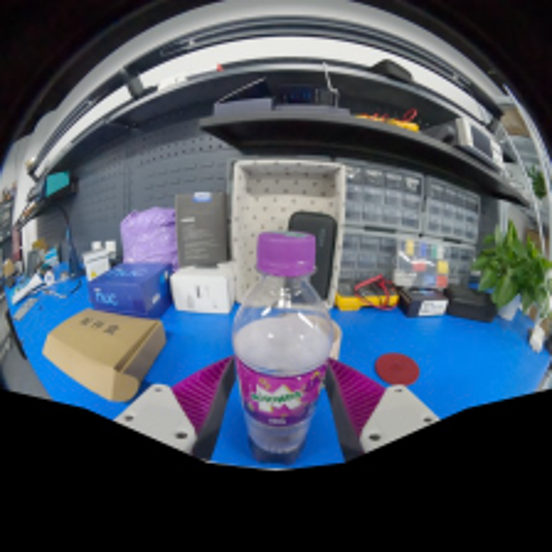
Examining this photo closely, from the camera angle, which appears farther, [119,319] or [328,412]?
[119,319]

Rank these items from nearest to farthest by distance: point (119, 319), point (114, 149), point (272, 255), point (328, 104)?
point (272, 255), point (119, 319), point (328, 104), point (114, 149)

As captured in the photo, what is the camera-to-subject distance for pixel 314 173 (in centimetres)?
47.8

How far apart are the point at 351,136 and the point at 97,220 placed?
3.917ft

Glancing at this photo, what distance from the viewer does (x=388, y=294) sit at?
0.499 meters

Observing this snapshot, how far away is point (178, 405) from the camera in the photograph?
0.271 ft

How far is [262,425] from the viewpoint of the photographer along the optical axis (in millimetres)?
125

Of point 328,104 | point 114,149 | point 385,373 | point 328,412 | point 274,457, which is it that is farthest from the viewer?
point 114,149

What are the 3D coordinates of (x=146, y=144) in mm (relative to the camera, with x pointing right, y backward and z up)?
(-553, -656, 557)

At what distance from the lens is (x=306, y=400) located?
0.116 meters

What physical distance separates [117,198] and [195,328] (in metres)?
0.814

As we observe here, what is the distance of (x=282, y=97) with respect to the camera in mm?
467

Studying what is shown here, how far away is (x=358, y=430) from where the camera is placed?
2.60 inches

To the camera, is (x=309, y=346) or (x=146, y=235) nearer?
(x=309, y=346)

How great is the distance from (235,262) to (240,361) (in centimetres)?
40.7

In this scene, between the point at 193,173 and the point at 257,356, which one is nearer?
the point at 257,356

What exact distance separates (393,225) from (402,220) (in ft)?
0.118

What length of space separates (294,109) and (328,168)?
0.637 feet

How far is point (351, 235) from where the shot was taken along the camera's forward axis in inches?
21.80

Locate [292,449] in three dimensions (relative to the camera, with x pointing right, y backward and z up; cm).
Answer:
(1.4, -14.8, -16.0)

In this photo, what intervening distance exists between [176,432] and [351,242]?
575 mm

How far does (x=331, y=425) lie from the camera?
220 millimetres

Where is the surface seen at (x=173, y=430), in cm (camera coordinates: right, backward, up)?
(-4.2, -6.3, -6.3)
